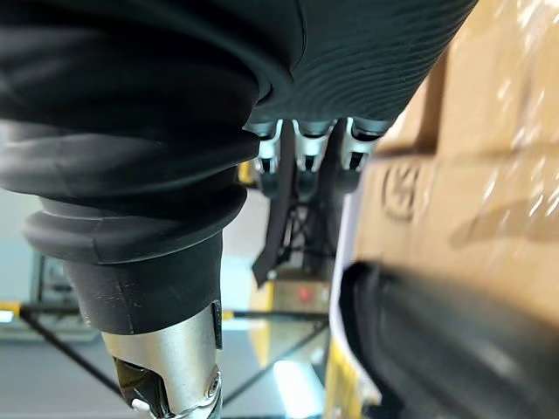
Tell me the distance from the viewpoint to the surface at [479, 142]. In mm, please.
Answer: Somewhere near 176 mm.
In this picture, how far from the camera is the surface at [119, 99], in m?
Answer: I'd say 0.044 m.
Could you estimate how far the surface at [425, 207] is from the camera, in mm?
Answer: That's 211 mm.
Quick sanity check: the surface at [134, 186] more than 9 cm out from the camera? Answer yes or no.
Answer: No
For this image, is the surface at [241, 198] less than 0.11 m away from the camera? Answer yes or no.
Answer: Yes
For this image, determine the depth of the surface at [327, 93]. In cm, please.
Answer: Close to 7.4 cm.
